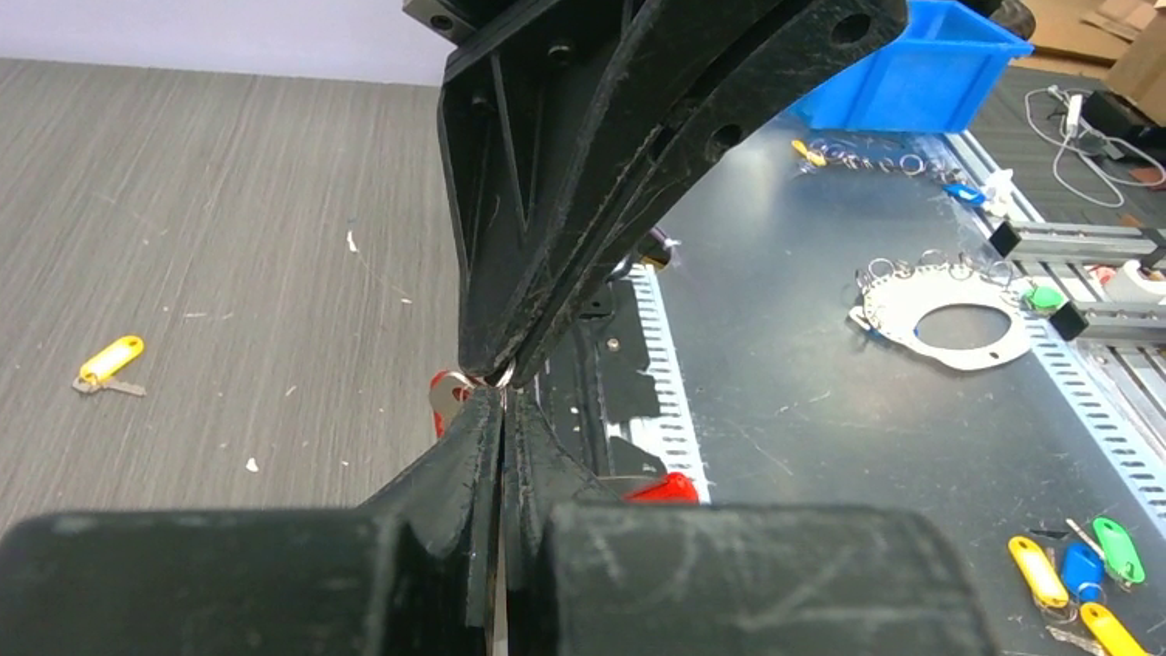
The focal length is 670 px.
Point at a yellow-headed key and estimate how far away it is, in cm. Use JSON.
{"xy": [120, 353], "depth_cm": 50.4}
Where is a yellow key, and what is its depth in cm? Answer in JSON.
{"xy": [1032, 560], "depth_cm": 45.4}
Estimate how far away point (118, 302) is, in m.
0.54
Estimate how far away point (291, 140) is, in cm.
71.0
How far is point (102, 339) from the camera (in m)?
0.52
